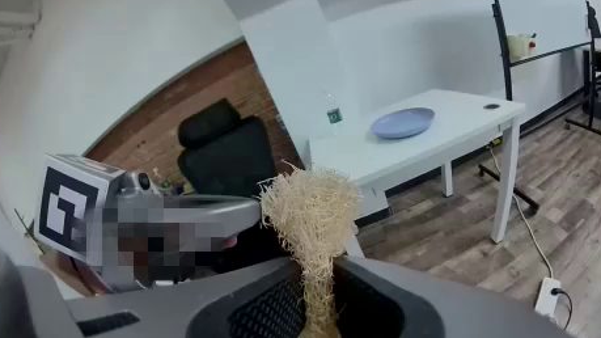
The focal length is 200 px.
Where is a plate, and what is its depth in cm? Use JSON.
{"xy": [403, 123], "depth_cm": 77.6}
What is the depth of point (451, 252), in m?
1.00
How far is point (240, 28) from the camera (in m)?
0.88
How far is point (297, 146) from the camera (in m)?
1.14
